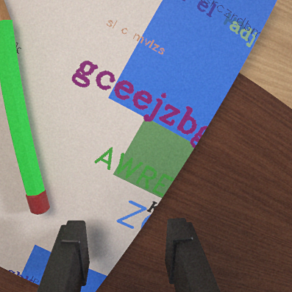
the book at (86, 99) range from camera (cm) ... 11.8
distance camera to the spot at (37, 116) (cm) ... 11.8
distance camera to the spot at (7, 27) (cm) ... 9.8
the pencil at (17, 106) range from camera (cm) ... 10.7
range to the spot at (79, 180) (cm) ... 12.9
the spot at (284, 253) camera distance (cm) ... 16.9
